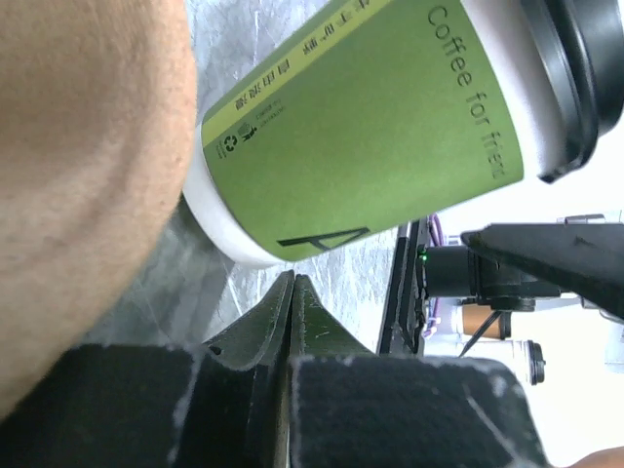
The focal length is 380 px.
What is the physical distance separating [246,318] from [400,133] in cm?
6.1

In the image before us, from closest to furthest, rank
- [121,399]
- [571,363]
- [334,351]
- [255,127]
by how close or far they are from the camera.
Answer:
[121,399]
[334,351]
[255,127]
[571,363]

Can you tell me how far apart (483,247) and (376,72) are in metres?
0.09

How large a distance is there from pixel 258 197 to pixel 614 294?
0.12 m

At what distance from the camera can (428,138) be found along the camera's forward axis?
0.10 metres

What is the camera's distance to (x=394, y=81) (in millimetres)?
91

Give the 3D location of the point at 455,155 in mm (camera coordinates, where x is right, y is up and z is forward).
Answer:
(37, 21, 97)

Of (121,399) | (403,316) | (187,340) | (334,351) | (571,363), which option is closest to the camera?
(121,399)

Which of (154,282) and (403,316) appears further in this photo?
(403,316)

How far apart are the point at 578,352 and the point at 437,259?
0.78 m

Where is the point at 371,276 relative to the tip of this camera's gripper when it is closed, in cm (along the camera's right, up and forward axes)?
(6.0, -1.7, 18.7)

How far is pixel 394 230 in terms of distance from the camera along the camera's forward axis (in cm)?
41.5

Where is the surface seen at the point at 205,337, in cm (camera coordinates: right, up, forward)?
(-4.1, -4.0, 14.9)

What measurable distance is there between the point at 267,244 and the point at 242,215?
13 millimetres

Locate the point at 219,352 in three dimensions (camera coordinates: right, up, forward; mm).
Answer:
(-18, -23, 74)

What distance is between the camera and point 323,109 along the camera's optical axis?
0.10m

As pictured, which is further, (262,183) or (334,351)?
(262,183)

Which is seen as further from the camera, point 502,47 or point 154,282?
point 154,282

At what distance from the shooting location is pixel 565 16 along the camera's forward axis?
0.08 m

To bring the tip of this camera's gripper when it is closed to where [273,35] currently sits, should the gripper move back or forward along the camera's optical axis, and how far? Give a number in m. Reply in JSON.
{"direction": "forward", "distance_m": 0.062}

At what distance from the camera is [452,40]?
0.09 meters

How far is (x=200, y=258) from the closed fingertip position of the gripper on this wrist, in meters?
0.04

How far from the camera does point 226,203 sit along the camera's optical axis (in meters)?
0.12

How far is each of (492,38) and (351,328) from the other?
0.758 feet

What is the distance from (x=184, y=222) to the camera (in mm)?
143

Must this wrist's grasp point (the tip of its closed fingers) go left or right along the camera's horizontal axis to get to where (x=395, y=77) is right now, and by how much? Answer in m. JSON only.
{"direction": "right", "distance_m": 0.026}

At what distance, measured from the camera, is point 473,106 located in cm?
9.0
